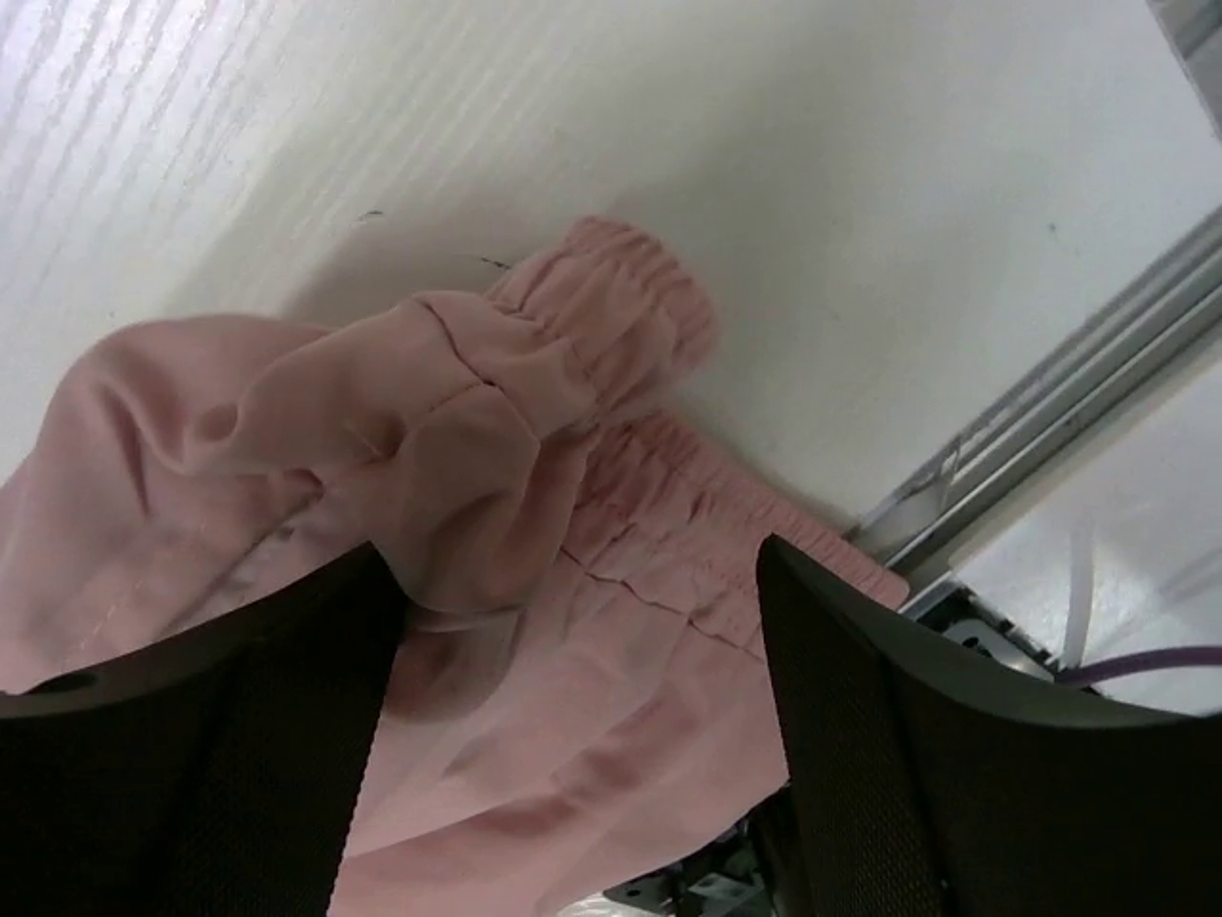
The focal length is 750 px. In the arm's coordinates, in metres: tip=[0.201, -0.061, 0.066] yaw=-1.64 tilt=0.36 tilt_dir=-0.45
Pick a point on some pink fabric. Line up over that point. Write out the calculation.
Pink fabric: at (579, 726)
Where the gripper would land: (558, 415)
Error right in the image ≈ 0.002 m
Error up in the image ≈ -0.084 m
Image right, in the arm's axes = (cos(yaw), sin(yaw)) = (cos(-1.64), sin(-1.64)) = (-0.069, -0.998)
Image up, in the arm's axes = (-sin(yaw), cos(yaw)) = (0.998, -0.069)
Move = error right * image right + error up * image up = 0.002 * (-0.069, -0.998) + (-0.084) * (0.998, -0.069) = (-0.084, 0.004) m
Goal = tip + move = (0.201, -0.061) + (-0.084, 0.004) = (0.117, -0.057) m
Length of the move = sqrt((-0.084)^2 + 0.004^2) = 0.084 m
Lined up before moving (within 0.02 m)? 0.084 >= 0.02, so no
